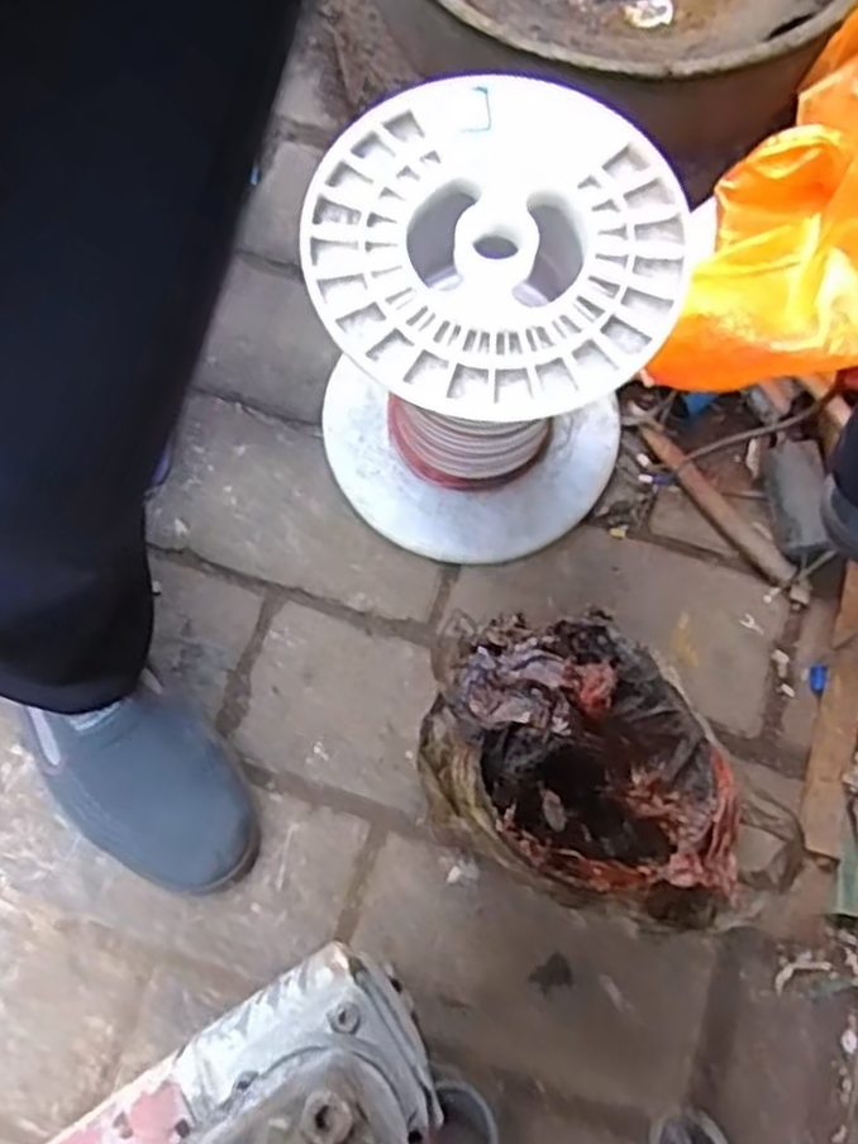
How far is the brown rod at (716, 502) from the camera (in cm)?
66.5
